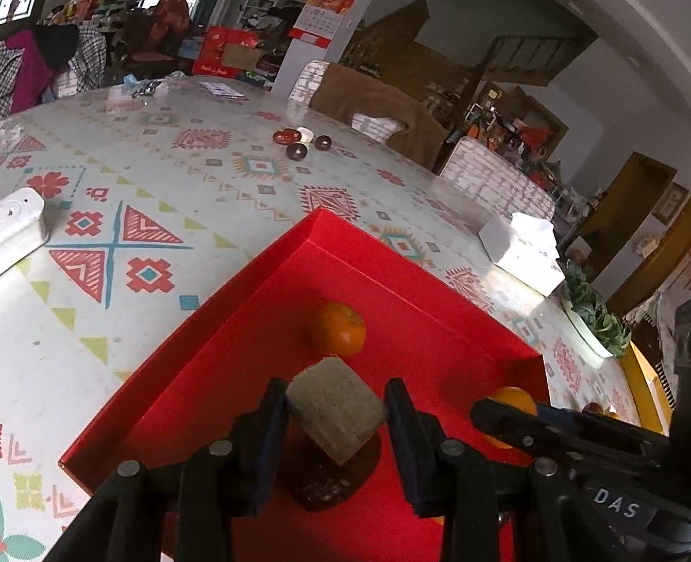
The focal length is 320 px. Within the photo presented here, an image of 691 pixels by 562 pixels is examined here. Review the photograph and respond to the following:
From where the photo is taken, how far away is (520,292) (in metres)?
0.417

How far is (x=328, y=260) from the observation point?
251 millimetres

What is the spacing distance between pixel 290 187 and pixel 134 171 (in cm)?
16.4

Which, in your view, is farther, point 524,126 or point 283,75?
point 524,126

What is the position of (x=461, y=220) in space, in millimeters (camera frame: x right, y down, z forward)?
(199, -105, 516)

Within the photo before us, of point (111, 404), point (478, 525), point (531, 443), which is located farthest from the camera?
point (531, 443)

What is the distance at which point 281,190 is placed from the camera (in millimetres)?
313

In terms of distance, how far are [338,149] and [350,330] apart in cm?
41.1

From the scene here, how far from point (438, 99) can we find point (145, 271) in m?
3.675

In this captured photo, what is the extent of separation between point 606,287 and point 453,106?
245.8cm

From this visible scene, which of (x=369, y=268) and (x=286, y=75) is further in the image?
(x=286, y=75)

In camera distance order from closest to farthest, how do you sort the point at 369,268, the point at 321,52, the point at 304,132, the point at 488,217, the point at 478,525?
the point at 478,525, the point at 369,268, the point at 304,132, the point at 488,217, the point at 321,52

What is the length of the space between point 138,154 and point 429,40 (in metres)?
4.608

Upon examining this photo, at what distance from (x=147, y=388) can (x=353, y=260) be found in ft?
0.595

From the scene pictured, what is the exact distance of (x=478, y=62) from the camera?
3268 mm

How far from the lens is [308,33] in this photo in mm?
1915

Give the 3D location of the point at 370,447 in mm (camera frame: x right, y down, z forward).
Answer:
(11, 74, 127)

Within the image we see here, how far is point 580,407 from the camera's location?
28.1 centimetres

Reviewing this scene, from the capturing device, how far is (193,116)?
1.254 feet

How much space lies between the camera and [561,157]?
359.4 centimetres

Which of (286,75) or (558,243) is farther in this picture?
(558,243)

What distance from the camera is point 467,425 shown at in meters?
0.189

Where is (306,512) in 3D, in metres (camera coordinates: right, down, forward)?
(-0.017, 0.101, 0.111)
